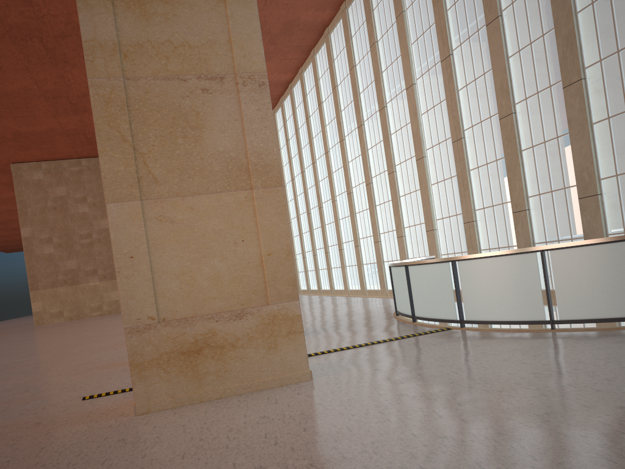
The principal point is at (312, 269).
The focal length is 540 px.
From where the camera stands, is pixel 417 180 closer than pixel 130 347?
No

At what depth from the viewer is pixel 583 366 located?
7.91 meters

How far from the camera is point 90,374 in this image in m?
14.5

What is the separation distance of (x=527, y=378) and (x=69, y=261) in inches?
2309

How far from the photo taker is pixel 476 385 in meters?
7.71

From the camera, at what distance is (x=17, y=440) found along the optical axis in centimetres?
835

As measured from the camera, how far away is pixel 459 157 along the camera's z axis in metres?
22.9

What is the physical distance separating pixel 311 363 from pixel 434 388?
12.9 ft

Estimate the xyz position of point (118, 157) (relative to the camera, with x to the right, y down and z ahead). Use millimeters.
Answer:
(-3220, -1865, 8945)

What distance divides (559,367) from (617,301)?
3.26 m

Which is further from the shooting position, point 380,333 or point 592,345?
point 380,333

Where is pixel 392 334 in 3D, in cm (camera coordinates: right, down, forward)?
(207, 166, 1391)

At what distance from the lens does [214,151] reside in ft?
30.9

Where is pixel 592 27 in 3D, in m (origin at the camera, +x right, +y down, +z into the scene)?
(8.17, -7.06, 15.76)

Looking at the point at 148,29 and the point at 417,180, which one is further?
the point at 417,180

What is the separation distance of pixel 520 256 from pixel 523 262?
145mm

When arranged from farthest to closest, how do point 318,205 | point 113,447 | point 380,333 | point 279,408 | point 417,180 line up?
point 318,205 > point 417,180 > point 380,333 > point 279,408 > point 113,447

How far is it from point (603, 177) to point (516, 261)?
6.72 meters

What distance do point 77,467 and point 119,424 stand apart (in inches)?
73.2

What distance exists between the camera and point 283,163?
50.9 metres

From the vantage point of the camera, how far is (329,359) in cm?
1156

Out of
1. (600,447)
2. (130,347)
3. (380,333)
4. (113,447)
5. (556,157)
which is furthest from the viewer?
(556,157)

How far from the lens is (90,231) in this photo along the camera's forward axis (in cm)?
5910
